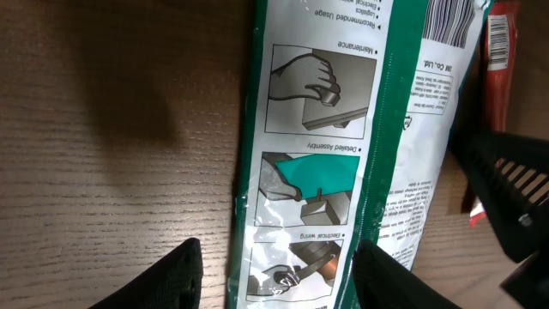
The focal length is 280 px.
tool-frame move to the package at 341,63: right 3.0 cm; up 5.4 cm; forward 6.1 cm
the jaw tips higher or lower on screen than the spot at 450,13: lower
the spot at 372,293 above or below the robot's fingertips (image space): below
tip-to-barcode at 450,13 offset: right 9.0 cm; up 7.5 cm; forward 8.9 cm
